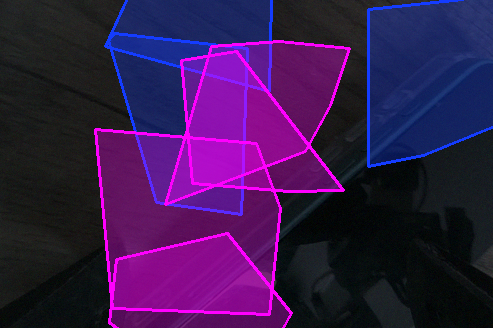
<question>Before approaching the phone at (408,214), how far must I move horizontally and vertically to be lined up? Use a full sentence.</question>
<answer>The planar move that aligns the end effector with the phone at (408,214) is 5 cm right and 0 cm up.</answer>
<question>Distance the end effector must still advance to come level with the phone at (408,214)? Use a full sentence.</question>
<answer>The phone at (408,214) lies ahead of the gripper tips, along the gripper axis, by 2 cm.</answer>
